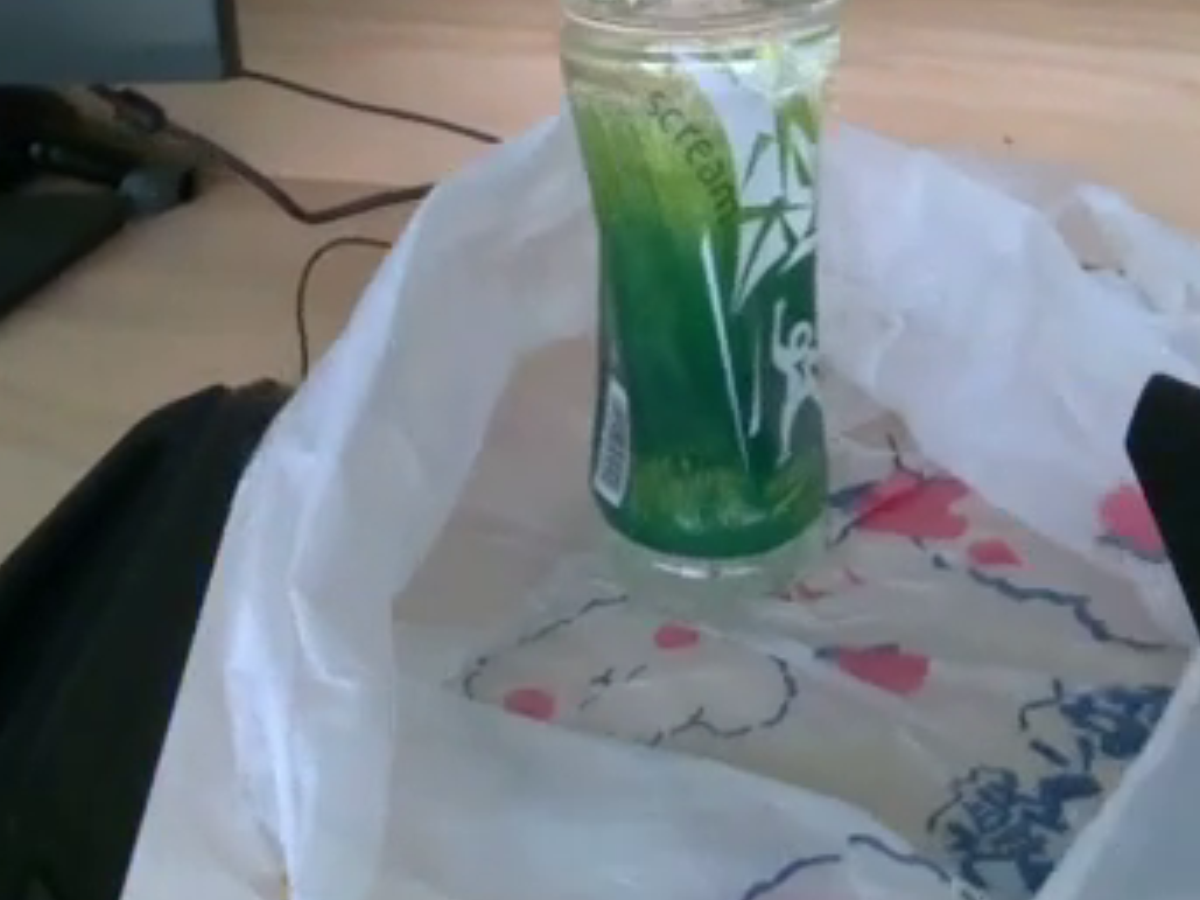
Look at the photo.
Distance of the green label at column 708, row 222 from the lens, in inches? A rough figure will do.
10 in
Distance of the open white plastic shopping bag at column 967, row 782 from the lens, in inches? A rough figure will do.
11 in
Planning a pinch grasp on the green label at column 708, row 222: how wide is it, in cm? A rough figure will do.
5 cm
